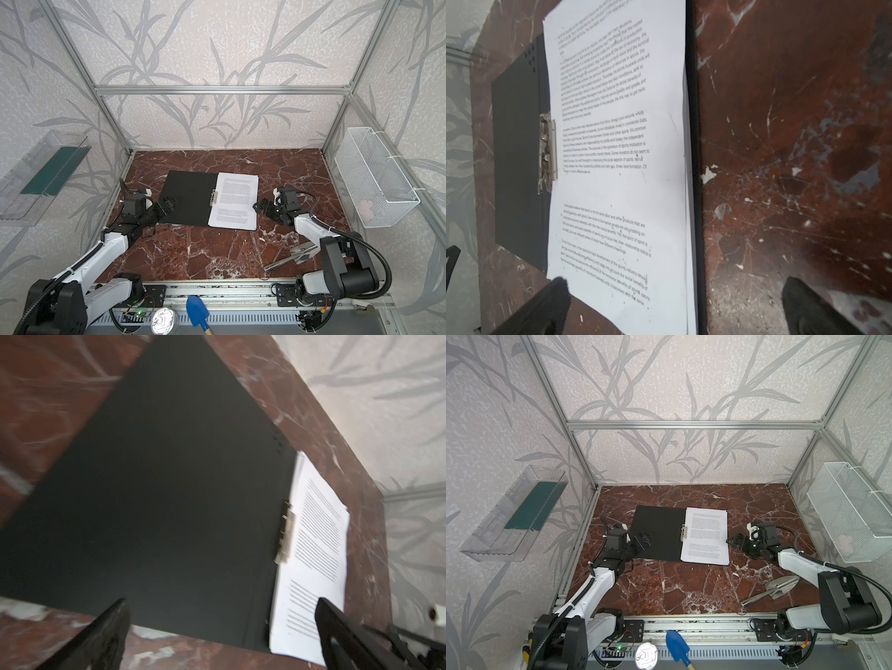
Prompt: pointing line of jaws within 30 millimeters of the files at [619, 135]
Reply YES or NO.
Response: NO

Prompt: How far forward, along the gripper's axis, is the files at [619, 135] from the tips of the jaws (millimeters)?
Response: Counting only the direction the gripper points, the files at [619, 135] is ahead of the jaw tips by 121 millimeters.

